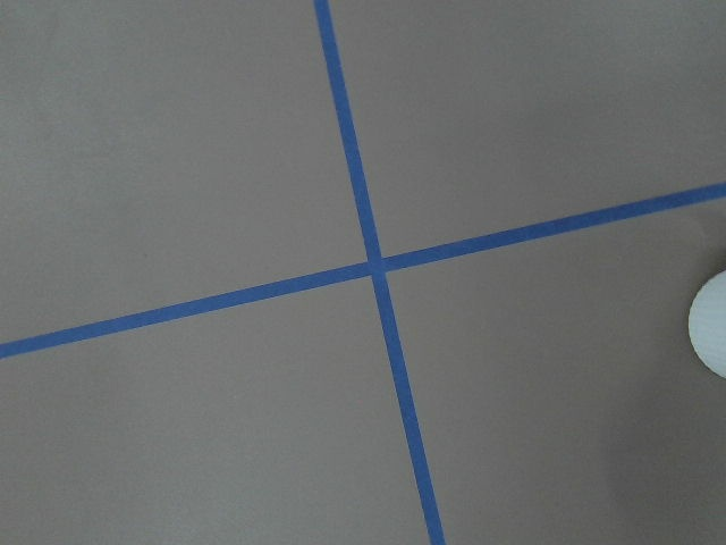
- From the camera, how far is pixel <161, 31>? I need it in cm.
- 37.6 centimeters.
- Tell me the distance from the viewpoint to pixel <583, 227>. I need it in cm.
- 35.5 centimeters.
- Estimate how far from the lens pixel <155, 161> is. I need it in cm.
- 37.5 centimeters.
